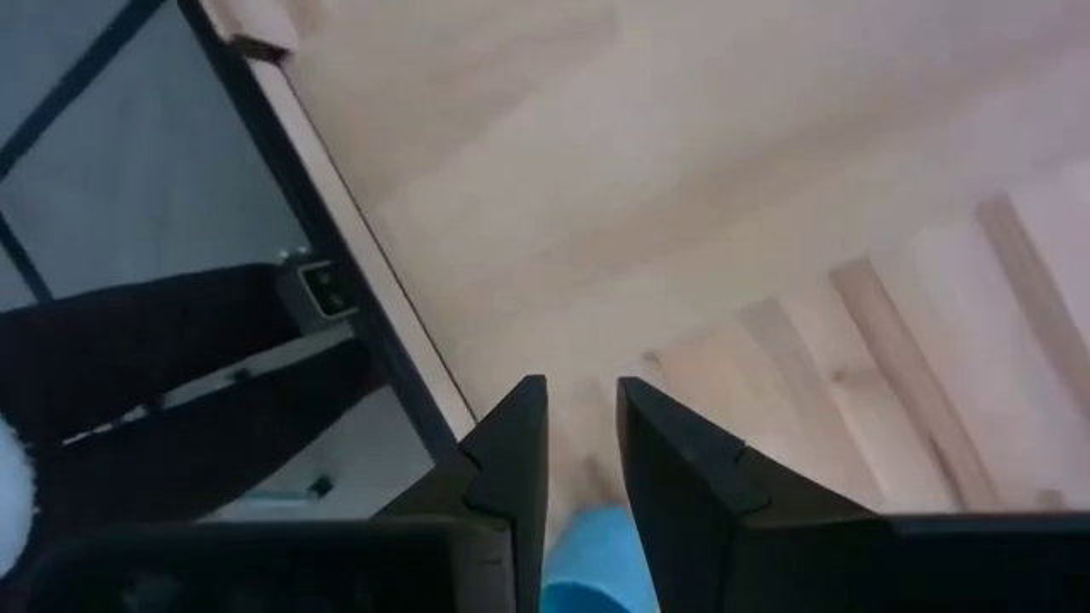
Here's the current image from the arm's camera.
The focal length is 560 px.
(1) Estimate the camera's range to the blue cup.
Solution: 34.3 centimetres
